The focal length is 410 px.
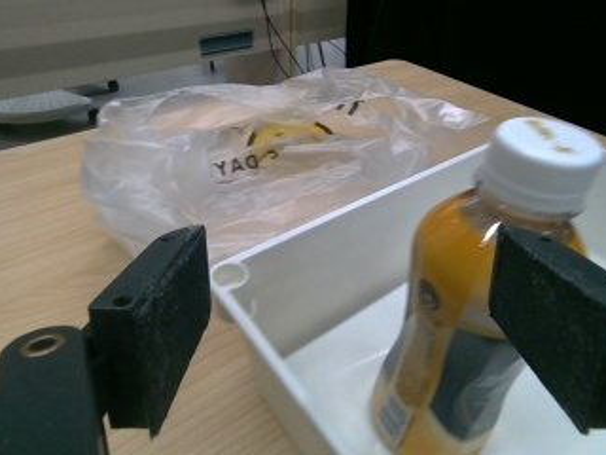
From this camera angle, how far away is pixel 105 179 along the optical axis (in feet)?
0.813

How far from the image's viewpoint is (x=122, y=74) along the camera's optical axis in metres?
1.360

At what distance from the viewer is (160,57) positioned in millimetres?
1399

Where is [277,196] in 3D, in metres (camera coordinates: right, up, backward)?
(-0.014, 0.017, -0.225)

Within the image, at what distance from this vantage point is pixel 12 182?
0.385m

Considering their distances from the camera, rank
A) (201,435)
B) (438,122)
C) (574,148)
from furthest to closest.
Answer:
(438,122), (201,435), (574,148)

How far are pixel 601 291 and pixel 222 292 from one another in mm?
145

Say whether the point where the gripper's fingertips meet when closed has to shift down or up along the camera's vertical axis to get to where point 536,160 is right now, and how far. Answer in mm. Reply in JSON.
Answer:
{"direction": "up", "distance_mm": 25}

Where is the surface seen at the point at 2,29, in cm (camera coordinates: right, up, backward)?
(-82.8, 54.6, -112.5)

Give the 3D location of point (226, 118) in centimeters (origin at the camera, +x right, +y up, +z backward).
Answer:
(-6.8, 9.7, -36.6)

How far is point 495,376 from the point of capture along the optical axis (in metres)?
0.146

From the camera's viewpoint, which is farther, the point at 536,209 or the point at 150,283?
the point at 536,209

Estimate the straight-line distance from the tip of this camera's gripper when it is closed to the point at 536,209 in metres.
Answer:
0.057

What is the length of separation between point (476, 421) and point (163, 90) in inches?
85.56

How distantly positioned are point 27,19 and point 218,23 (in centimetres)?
58.1

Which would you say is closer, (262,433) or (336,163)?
(262,433)

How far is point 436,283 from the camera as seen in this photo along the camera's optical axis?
136mm

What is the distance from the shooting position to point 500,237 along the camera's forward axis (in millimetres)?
92

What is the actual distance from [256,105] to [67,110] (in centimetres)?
164.5

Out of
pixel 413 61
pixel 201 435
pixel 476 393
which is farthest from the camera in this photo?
pixel 413 61

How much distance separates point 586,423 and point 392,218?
0.639ft

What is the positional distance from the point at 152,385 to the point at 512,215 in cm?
10.3

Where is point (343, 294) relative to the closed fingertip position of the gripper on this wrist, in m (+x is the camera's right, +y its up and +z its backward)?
(0.014, -0.036, -0.147)

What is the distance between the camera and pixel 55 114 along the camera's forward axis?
1.663 m

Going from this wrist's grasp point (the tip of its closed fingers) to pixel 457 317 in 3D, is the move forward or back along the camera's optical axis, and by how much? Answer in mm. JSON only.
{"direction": "forward", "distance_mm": 18}

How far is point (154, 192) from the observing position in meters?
0.248

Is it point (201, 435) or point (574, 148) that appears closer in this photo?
point (574, 148)
